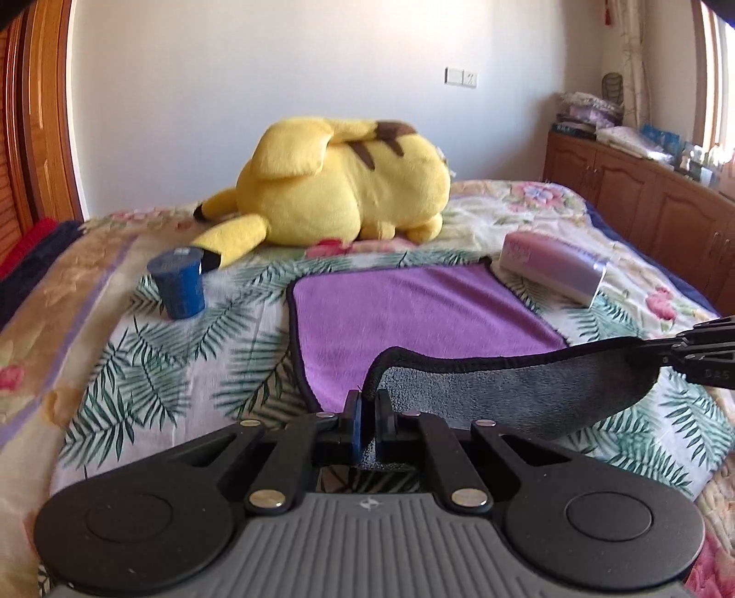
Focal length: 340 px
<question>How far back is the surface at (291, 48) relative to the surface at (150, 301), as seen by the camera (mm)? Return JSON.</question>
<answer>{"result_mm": 737}</answer>
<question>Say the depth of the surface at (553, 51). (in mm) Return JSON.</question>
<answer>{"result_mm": 1234}</answer>
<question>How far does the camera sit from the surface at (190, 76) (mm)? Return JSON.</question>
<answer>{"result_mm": 1053}</answer>
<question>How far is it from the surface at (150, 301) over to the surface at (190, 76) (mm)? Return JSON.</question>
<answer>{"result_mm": 1345}</answer>
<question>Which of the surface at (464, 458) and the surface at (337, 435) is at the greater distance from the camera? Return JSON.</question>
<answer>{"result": "surface at (337, 435)"}</answer>
